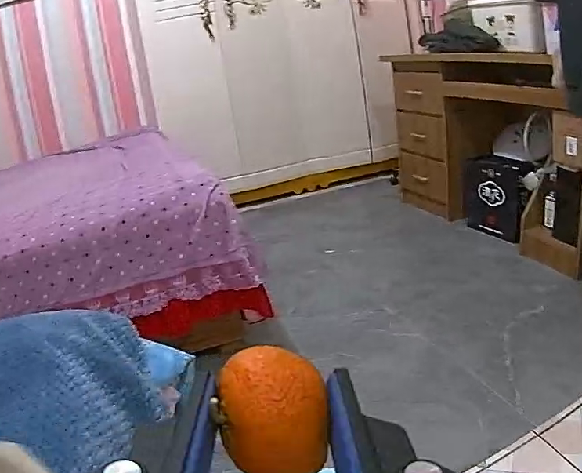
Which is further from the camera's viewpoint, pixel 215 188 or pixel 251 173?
pixel 251 173

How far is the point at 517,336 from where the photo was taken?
3.956 ft

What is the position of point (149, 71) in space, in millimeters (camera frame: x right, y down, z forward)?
(-695, -824, 2237)

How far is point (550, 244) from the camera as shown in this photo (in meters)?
1.52

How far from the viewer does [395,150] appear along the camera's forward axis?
2848 millimetres

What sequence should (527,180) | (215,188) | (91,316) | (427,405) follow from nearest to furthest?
(91,316) < (427,405) < (215,188) < (527,180)

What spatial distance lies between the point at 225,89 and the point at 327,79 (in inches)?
22.81

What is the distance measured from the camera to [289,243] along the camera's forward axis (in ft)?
6.69

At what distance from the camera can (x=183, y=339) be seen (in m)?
1.22

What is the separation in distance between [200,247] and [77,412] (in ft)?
2.46

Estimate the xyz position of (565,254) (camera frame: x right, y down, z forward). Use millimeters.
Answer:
(932, 52, 1453)

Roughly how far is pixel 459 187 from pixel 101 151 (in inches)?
64.39

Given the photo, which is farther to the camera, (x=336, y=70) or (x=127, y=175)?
(x=336, y=70)

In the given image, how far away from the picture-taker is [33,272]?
1.01 m

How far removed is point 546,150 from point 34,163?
244.1 centimetres

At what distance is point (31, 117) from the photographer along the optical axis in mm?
2580

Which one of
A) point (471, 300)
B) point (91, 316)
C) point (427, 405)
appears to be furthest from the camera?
point (471, 300)

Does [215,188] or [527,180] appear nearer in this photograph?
[215,188]

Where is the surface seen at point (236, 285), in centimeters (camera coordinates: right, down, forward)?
(-13.3, 12.1, 118.2)

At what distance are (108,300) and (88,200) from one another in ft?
0.98

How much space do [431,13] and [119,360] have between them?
93.36 inches

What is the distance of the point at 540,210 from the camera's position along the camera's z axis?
5.274ft

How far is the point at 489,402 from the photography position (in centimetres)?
99.4
